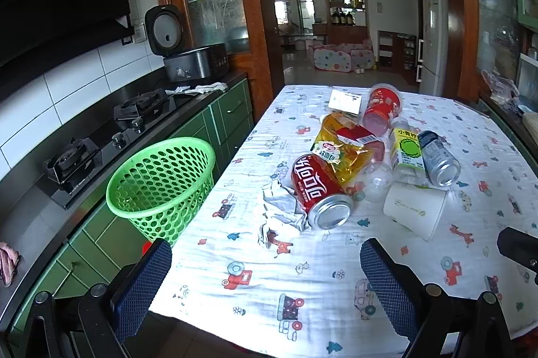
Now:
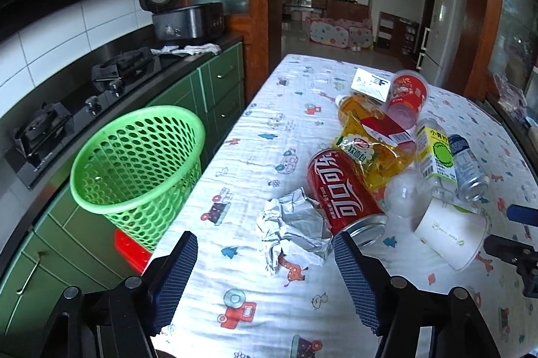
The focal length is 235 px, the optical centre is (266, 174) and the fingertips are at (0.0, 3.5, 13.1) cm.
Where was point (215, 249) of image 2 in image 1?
[223, 235]
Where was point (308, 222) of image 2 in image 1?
[284, 202]
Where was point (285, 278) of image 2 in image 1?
[275, 252]
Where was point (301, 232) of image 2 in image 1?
[280, 211]
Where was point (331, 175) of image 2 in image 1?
[305, 172]
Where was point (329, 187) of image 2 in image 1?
[304, 180]
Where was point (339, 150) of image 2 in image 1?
[313, 154]
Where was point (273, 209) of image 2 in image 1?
[260, 197]
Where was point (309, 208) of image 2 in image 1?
[285, 193]
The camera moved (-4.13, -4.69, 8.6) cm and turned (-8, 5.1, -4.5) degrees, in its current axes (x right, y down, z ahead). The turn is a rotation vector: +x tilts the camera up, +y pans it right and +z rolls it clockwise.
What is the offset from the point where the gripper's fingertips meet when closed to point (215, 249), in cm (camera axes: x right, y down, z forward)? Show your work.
In image 1: (223, 235)
Lens distortion: small
With the camera's turn undone = (223, 235) rotated by (8, -5.1, 4.5) degrees = (199, 198)
Disparity in y = 198 - 249 = -51 px
Pixels from centre = 198 - 174 = 24 px
Depth = (focal length * move down - pixels from centre * move ahead) / disparity = (235 * (-4.69) - 24 * 8.6) / (-51) = (-1102.15 - 206.4) / (-51) = -1308.55 / (-51) = 25.7 cm
Right of the camera: about -5.8 cm
Down from the camera: about 8.6 cm
From the fingertips = (right, down, depth) - fingertips = (-5.8, 8.6, 25.7) - (0.0, 3.5, 13.1) = (-5.8, 5.1, 12.6) cm
Would closing now pinch that exact spot? no
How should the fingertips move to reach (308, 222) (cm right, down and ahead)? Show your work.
In image 1: (284, 202)
Lens distortion: small
With the camera's turn undone = (284, 202) rotated by (8, -5.1, 4.5) degrees = (262, 170)
Disparity in y = 170 - 222 = -52 px
Pixels from centre = 170 - 174 = -4 px
Depth = (focal length * move down - pixels from centre * move ahead) / disparity = (235 * (-4.69) - (-4) * 8.6) / (-52) = (-1102.15 - (-34.4)) / (-52) = -1067.75 / (-52) = 20.5 cm
Right of the camera = (x - centre x) * depth / focal length = (308 - 266) * 20.5 / 235 = 3.7 cm
Down from the camera = (y - centre y) * depth / focal length = (222 - 174) * 20.5 / 235 = 4.2 cm
From the fingertips = (right, down, depth) - fingertips = (3.7, 4.2, 20.5) - (0.0, 3.5, 13.1) = (3.7, 0.7, 7.4) cm
Would closing now pinch that exact spot? no
